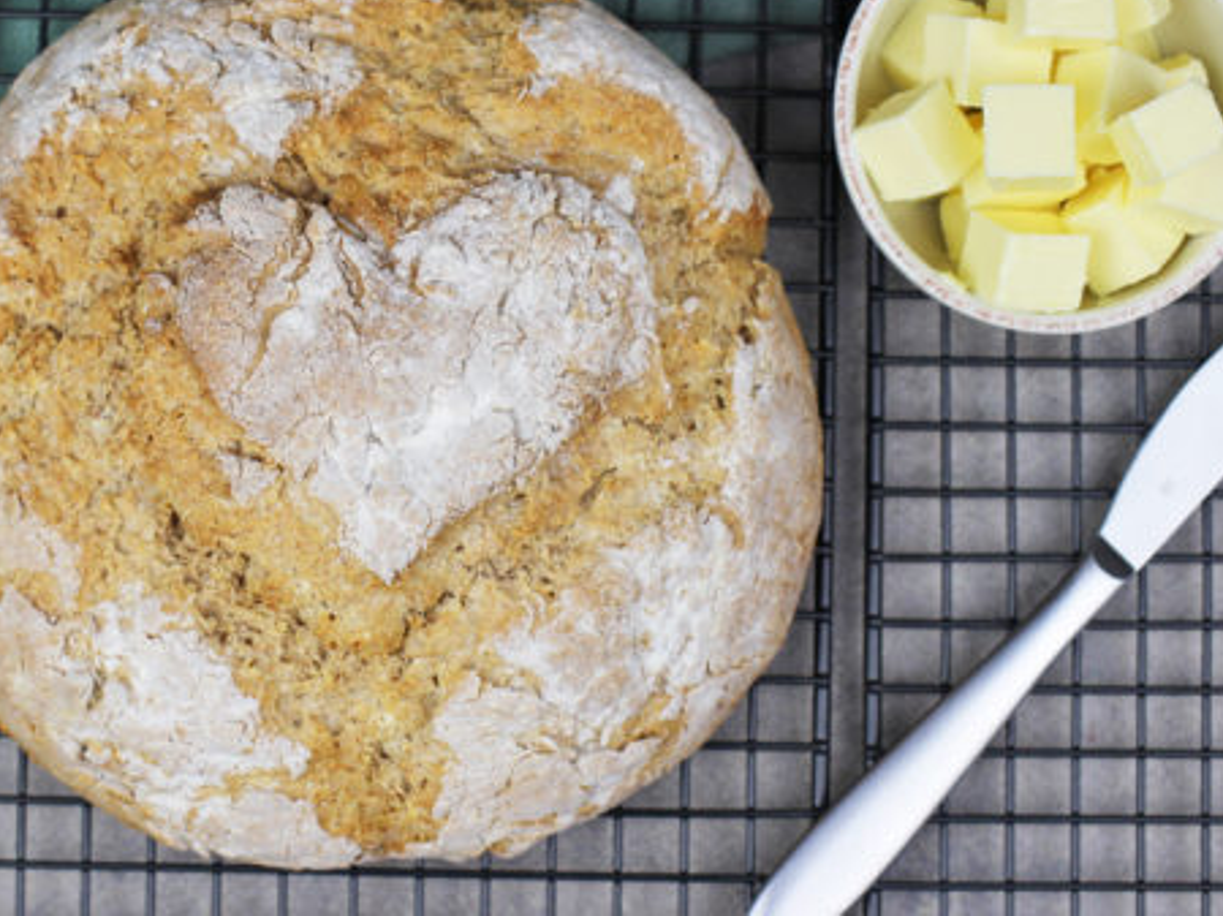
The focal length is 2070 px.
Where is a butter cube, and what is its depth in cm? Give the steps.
Pixel: (917, 142)
Edge pixels: (868, 167), (963, 120)
Apparent size = sqrt((963 - 868)^2 + (167 - 120)^2) = 106 px
True size: about 2.1 cm
Depth = focal length * true size / apparent size = 2070 * 2.1 / 106 = 41.0 cm
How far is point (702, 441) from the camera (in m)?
0.404
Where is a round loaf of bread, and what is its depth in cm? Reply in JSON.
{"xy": [362, 414], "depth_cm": 38.3}
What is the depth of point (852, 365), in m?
0.486
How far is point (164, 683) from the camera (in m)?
0.395
